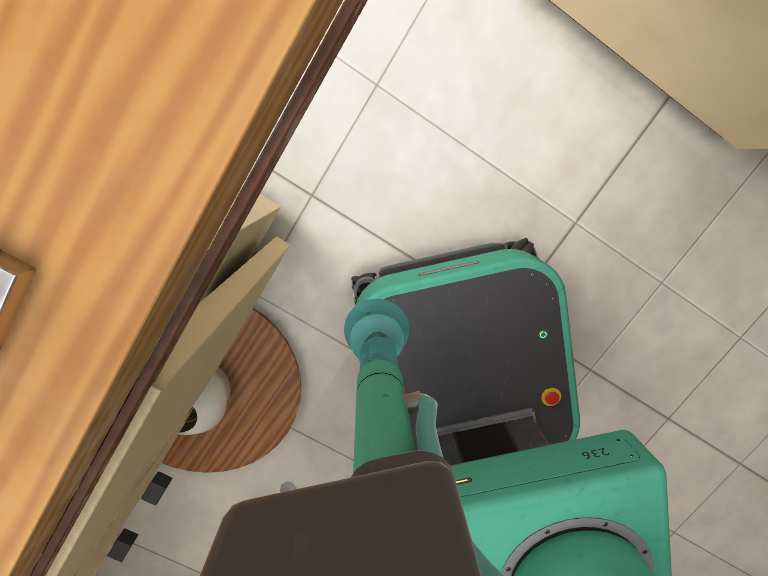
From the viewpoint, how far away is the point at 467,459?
99.4cm

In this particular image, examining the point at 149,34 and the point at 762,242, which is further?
the point at 762,242

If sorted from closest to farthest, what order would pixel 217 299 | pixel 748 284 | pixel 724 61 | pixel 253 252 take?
pixel 217 299
pixel 724 61
pixel 253 252
pixel 748 284

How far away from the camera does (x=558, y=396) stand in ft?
3.570

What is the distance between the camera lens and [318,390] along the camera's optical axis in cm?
136.3

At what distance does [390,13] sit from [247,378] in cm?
102.5

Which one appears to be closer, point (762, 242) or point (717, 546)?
point (762, 242)

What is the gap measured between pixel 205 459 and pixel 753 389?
1691 millimetres

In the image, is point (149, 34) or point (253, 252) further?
point (253, 252)

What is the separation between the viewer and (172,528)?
4.866ft

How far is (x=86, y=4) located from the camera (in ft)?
0.857

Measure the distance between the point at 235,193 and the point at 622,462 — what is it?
47.3 cm

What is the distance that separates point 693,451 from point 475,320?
1.001m

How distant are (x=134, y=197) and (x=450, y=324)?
0.821m

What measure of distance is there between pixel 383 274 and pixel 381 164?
11.38 inches

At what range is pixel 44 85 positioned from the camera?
0.893 feet

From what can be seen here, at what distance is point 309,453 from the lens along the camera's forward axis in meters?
1.422

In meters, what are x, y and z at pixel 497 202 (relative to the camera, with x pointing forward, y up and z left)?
(1.226, 0.229, -0.304)

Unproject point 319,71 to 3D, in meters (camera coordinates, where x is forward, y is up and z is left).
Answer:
(0.339, 0.160, 0.048)

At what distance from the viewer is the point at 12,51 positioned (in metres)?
0.267

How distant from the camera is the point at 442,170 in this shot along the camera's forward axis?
1.198m

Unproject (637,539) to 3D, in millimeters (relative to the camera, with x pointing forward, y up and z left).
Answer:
(493, -271, -273)

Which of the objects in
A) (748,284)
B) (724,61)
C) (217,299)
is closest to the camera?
(217,299)
